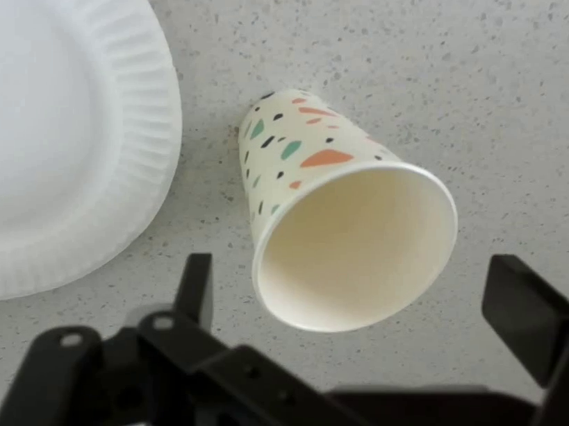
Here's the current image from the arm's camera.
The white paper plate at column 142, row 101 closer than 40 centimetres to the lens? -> Yep
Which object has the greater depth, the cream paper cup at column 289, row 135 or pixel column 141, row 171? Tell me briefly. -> Pixel column 141, row 171, I'd say.
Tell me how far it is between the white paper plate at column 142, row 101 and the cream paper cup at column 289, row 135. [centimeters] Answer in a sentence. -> That's roughly 7.4 centimetres.
